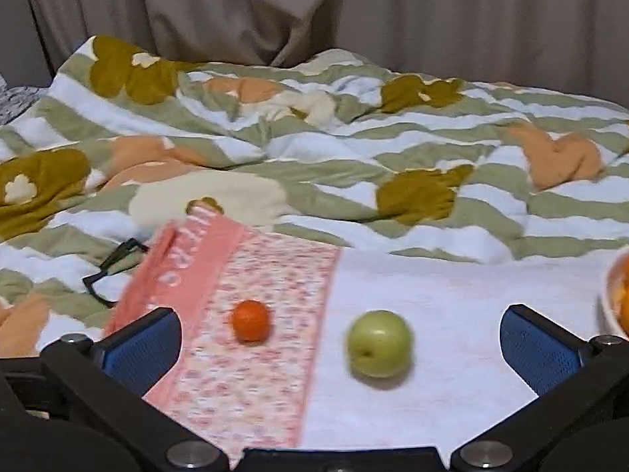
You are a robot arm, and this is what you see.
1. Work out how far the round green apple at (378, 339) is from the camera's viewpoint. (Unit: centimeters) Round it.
~37 centimeters
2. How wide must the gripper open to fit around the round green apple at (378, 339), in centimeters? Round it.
~5 centimeters
